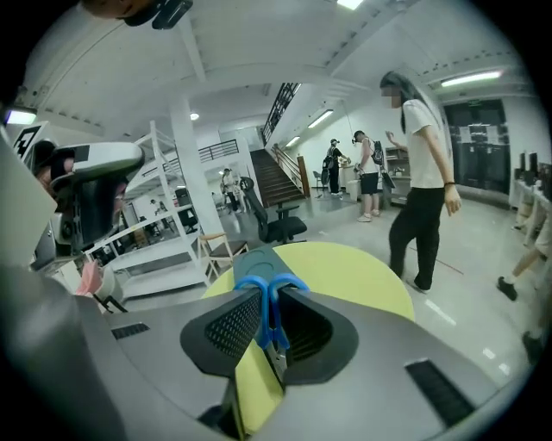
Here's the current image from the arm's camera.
### Measure the straight-line distance from the teal container at 250,257 to the spot at 346,293. (in feet)
1.0

### Depth reading at the teal container at 250,257 in feet?
1.4

### is the table at 354,274 more distant from the lens than the spot at 297,229
no

